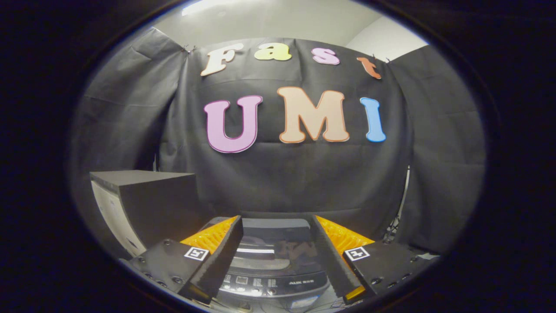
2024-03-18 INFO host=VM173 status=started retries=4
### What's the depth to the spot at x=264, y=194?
25.1 inches

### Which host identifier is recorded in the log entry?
The host is VM173.

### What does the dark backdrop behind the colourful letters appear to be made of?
The backdrop appears to be made of black fabric.

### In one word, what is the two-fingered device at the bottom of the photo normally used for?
Grasping

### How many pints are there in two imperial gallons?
There are sixteen pints in two imperial gallons.

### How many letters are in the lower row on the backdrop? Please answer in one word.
Three

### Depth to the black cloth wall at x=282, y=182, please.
24.8 inches

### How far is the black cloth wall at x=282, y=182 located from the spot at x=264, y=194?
4.3 inches

